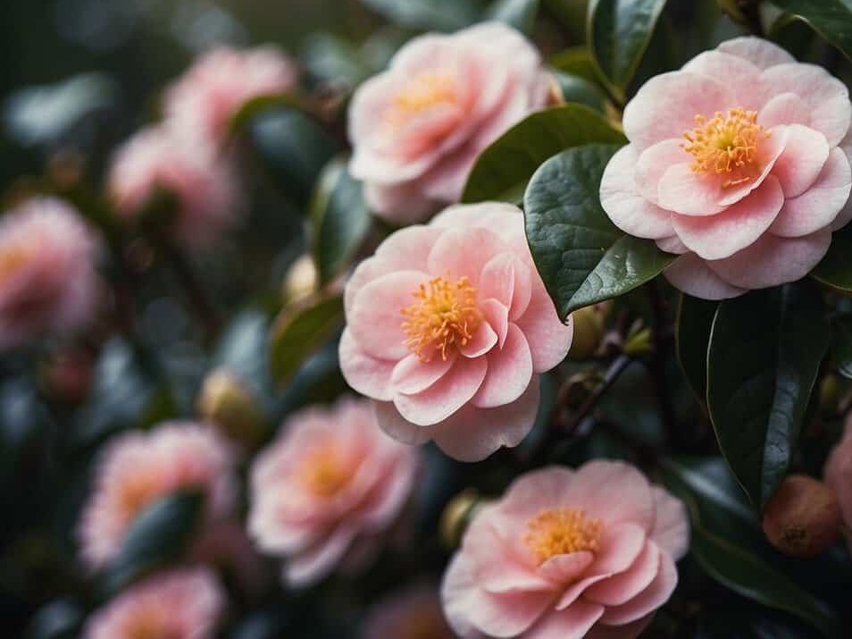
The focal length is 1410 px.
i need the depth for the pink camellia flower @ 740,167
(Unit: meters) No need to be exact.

0.40 m.

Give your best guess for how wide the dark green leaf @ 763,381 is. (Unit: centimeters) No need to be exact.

3 cm.

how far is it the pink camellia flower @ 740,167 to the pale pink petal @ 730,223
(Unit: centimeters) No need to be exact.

2 cm.

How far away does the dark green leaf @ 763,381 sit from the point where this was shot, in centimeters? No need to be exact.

41 cm.

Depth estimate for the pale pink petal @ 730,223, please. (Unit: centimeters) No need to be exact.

39 cm.

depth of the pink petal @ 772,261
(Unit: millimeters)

391 mm.

